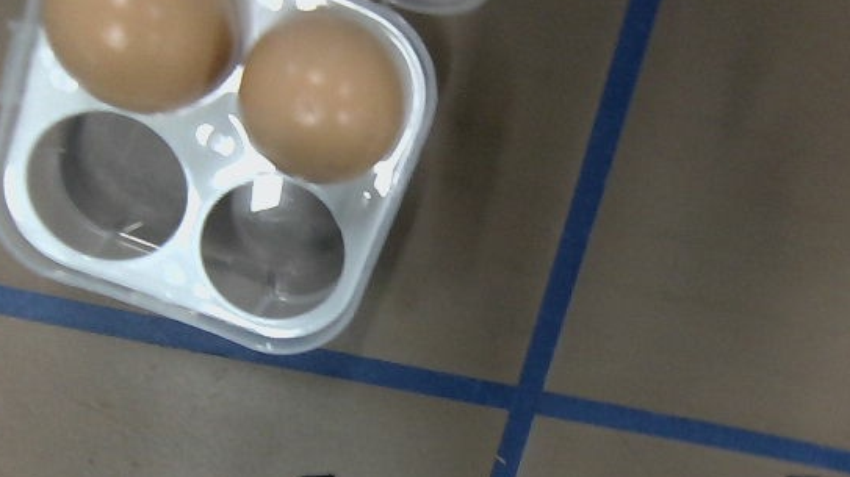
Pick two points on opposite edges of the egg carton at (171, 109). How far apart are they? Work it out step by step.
Physical size ≈ 12.3 cm
Endpoints: (11, 53), (404, 191)
Apparent size = sqrt((404 - 11)^2 + (191 - 53)^2) = 417 px
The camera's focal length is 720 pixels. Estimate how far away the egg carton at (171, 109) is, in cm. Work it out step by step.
Distance from the camera = focal length * physical size / apparent size = 720 * 12.3 / 417 = 21.2 cm
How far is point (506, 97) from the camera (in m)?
0.234
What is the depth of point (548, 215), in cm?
24.8
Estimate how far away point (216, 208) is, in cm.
21.1
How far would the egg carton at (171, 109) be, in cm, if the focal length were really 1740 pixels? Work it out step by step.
Distance from the camera = focal length * physical size / apparent size = 1740 * 12.3 / 417 = 51.3 cm
